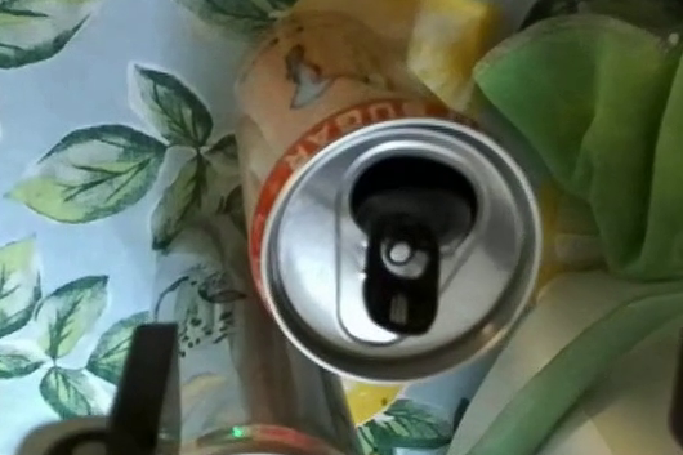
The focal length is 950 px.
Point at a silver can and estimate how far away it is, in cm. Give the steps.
Position in the image: (396, 226)
Edge pixels: (259, 278), (540, 222)
Size in pixels = sqrt((540 - 259)^2 + (278 - 222)^2) = 287 px
Actual size ≈ 5.3 cm
Distance = focal length * actual size / size in pixels = 950 * 5.3 / 287 = 17.5 cm
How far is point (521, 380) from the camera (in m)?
0.315
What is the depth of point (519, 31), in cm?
31.5
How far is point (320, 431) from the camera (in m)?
0.207
